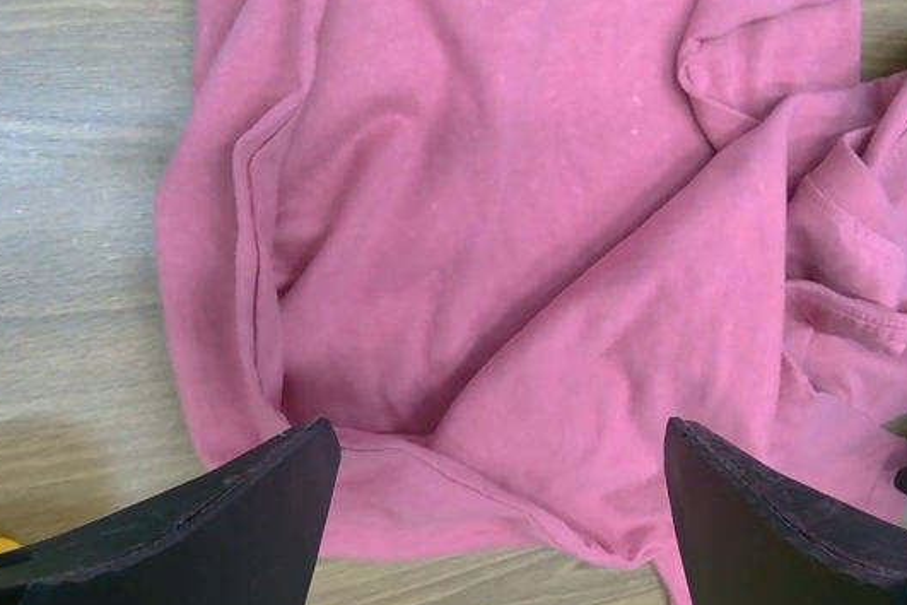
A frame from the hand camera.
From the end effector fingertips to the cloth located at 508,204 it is 5.2 in.
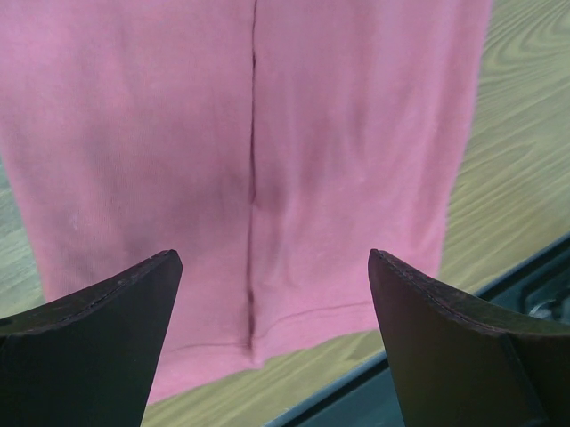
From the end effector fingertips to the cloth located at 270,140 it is 2.6 in.
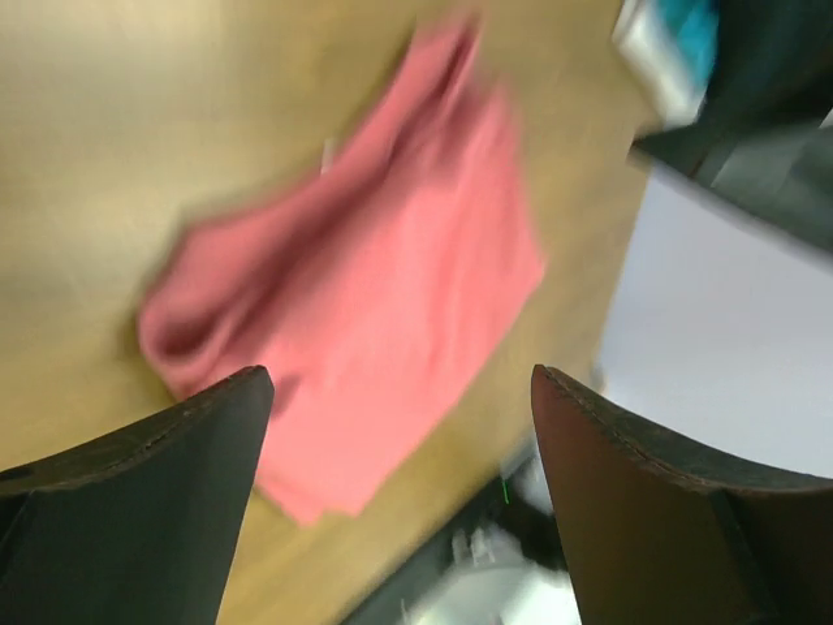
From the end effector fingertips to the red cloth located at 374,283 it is 4.3 in.
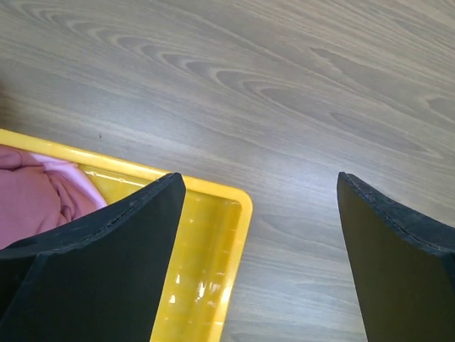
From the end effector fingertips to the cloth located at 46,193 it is 9.2 in.
